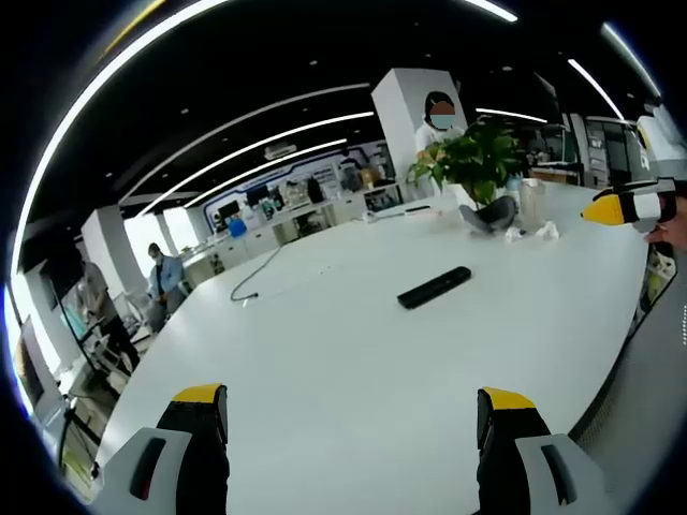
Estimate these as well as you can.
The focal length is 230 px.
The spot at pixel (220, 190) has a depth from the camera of 453.8 centimeters.
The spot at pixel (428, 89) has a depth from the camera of 224.4 centimeters.
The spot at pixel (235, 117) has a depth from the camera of 250.0 centimeters.
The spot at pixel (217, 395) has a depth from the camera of 8.7 centimeters.
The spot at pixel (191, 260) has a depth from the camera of 275.4 centimeters.
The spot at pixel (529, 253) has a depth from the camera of 38.0 centimeters.
